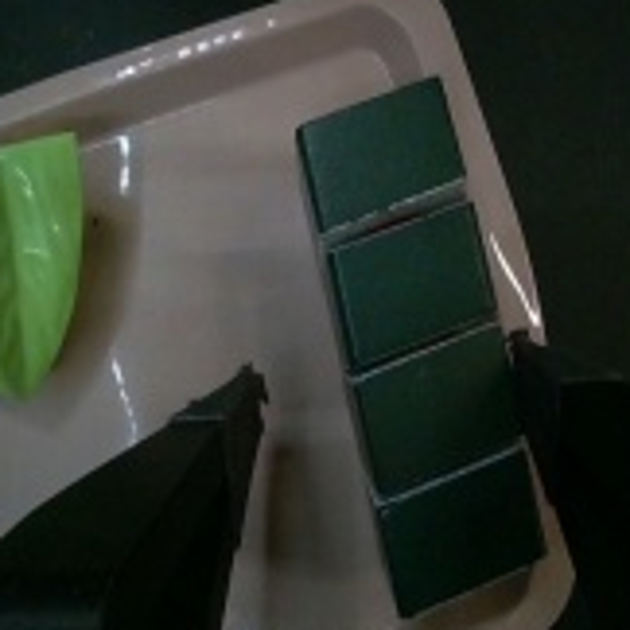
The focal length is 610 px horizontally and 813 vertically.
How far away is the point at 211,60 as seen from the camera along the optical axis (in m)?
0.139

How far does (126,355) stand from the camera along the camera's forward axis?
144 mm

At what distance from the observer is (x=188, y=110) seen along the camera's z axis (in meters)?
0.145

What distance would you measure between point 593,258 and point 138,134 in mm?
111

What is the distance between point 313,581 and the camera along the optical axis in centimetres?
14.2

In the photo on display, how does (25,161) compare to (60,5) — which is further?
(60,5)

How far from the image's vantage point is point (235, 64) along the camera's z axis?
0.140m

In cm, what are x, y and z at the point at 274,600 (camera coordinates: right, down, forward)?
(-0.9, 4.9, 14.2)

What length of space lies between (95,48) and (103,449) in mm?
71

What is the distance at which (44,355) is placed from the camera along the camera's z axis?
13.0 cm

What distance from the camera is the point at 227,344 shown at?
14.4 centimetres

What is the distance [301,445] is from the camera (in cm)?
14.3

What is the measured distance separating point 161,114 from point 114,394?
0.163ft

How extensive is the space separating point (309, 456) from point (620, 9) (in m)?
0.113

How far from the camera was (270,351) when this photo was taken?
144mm

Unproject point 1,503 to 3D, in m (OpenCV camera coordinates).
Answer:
(-0.070, 0.032, 0.145)

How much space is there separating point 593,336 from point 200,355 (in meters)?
0.093

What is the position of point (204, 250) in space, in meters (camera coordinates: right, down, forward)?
(-0.025, -0.011, 0.145)

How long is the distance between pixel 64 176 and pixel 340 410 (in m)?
0.069
